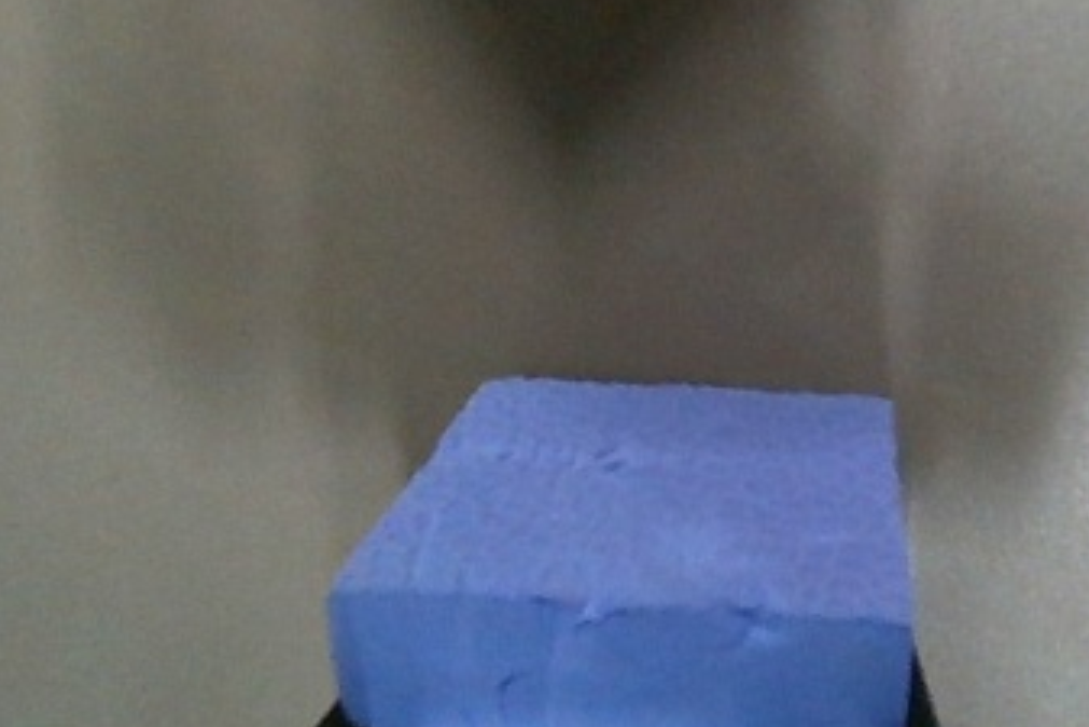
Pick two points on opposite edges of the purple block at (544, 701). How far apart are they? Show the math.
Actual size ≈ 5.7 cm
Endpoints: (344, 701), (906, 701)
Size in pixels = 906 − 344 = 562 px
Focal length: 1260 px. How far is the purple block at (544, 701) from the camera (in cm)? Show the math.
Distance = focal length × actual size / size in pixels = 1260 × 5.7 / 562 = 12.8 cm
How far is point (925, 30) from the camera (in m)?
0.159
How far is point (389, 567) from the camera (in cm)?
12.7
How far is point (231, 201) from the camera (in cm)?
18.1
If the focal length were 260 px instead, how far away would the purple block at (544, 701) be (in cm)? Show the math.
Distance = focal length × actual size / size in pixels = 260 × 5.7 / 562 = 2.6 cm
